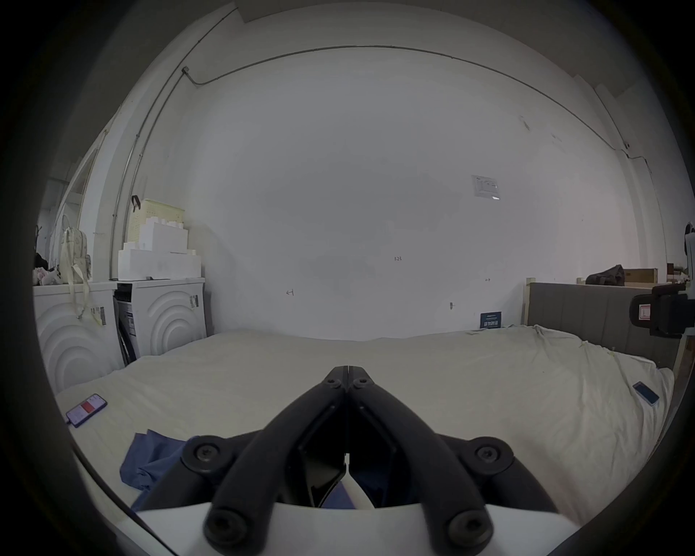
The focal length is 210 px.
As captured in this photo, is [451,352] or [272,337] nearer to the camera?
[451,352]

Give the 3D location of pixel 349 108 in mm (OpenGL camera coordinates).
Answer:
(12, 1243, -1158)

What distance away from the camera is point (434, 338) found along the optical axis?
1025mm

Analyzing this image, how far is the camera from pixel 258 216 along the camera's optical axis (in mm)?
1218

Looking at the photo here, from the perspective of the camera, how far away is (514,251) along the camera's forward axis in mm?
1106

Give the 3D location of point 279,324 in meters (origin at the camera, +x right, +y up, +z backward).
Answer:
(-0.429, -0.285, -1.212)

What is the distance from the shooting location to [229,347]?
0.855 meters

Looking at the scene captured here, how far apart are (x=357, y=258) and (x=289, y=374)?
0.738 metres

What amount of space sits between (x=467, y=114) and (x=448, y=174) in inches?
27.10

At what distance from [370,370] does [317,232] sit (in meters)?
0.823

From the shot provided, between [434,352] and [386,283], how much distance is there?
1.565 feet

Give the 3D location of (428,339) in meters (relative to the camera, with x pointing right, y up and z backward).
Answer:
(0.432, -0.329, -1.029)

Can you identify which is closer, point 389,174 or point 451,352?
point 451,352

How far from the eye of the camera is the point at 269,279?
1216mm

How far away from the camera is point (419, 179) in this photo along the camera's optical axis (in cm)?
114.6

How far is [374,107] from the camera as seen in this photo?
1147mm

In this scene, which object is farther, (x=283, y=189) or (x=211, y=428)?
(x=283, y=189)

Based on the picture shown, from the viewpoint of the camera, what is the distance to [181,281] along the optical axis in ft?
3.024

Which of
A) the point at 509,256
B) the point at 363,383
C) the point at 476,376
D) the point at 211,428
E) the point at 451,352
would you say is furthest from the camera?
the point at 509,256

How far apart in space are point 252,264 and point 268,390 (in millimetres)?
892

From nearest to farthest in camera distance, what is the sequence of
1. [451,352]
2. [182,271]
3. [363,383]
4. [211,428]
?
[363,383] → [211,428] → [451,352] → [182,271]

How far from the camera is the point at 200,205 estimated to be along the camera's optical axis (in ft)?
4.118

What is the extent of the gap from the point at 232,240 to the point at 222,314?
0.519 m
